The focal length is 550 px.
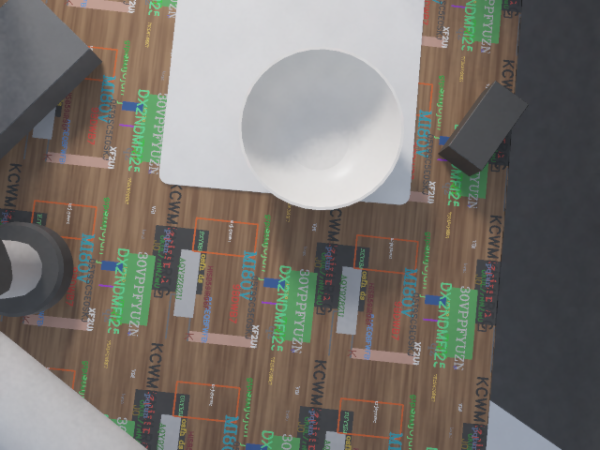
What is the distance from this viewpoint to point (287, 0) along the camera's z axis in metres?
0.66

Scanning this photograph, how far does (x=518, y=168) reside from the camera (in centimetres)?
119.6

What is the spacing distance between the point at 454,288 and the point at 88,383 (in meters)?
0.43

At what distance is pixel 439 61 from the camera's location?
0.66m

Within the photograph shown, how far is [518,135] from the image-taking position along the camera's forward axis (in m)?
1.22

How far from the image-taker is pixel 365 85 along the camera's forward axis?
61.3 cm

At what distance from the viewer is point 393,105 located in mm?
593

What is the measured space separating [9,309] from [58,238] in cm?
9.0

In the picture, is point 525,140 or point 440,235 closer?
point 440,235

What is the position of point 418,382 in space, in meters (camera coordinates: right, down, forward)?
(0.136, 0.181, 0.630)

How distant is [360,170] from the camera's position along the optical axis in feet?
2.05

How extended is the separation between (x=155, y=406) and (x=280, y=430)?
0.14 metres

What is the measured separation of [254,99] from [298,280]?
0.686 ft

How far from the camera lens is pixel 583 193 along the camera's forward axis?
91.5 cm

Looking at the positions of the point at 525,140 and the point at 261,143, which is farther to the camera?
the point at 525,140

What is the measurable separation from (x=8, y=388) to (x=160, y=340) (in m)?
0.29

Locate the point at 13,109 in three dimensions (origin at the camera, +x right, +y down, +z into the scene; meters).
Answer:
(-0.312, -0.126, 0.600)

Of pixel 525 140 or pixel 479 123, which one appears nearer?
pixel 479 123

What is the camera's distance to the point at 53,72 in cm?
60.4

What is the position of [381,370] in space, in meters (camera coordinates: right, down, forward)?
(0.093, 0.167, 0.630)

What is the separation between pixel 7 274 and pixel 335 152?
0.36 meters
